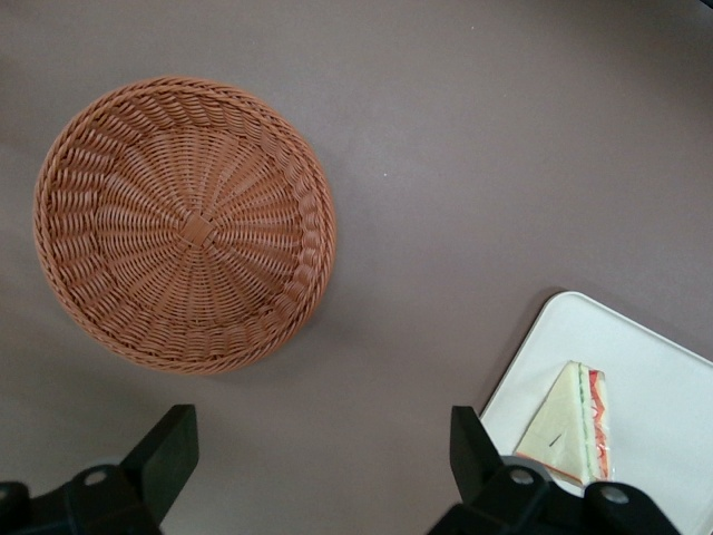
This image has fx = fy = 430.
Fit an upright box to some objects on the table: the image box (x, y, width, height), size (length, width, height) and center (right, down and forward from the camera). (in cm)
1. brown wicker basket: [35, 78, 300, 296]; [28.2, 28.0, 5.7]; [-16.7, -3.7, 45.2] cm

